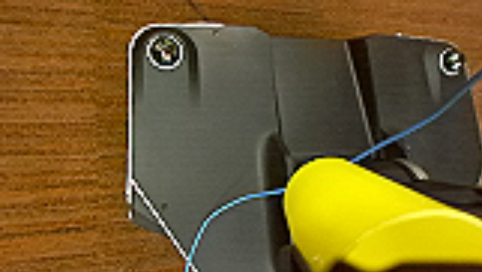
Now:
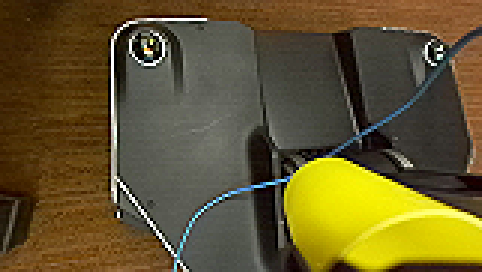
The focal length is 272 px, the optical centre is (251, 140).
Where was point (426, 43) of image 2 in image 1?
[441, 52]
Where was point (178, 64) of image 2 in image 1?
[194, 67]
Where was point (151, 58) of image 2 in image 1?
[168, 61]
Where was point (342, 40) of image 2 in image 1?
[357, 47]
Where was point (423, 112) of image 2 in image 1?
[437, 121]
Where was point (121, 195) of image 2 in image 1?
[136, 198]
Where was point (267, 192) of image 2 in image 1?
[280, 198]
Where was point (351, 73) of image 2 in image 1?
[366, 80]
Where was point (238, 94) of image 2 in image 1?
[253, 99]
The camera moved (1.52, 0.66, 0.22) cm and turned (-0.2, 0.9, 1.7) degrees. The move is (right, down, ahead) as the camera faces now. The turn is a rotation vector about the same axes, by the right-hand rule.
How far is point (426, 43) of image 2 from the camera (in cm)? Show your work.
Match in image 1: (441, 52)
Lens distortion: small
Corrected for the turn = (441, 52) rotated by (0.2, -0.9, -1.7) degrees = (432, 46)
Parallax in x = 432 − 426 = 6 px, too small to triangulate
Depth ≈ 54.7 cm
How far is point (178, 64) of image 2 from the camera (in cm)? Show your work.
Match in image 1: (194, 67)
Lens distortion: small
Corrected for the turn = (194, 67) rotated by (0.2, -0.9, -1.7) degrees = (187, 68)
Parallax in x = 187 − 178 = 9 px, too small to triangulate
Depth ≈ 42.6 cm
